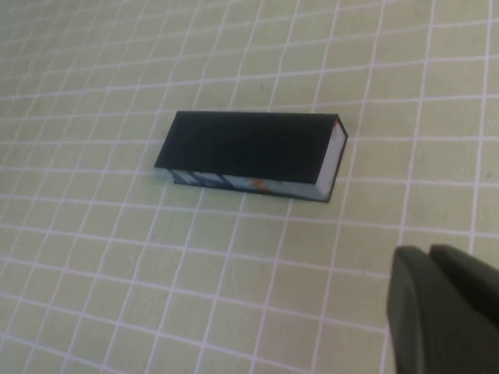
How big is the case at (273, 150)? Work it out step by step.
Actual size ≈ 17.4 cm
Edge pixels: (166, 138), (340, 159)
Apparent size = sqrt((340 - 166)^2 + (159 - 138)^2) = 175 px
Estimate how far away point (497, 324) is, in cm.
7.5
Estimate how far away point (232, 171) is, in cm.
42.0
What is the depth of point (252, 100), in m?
0.49
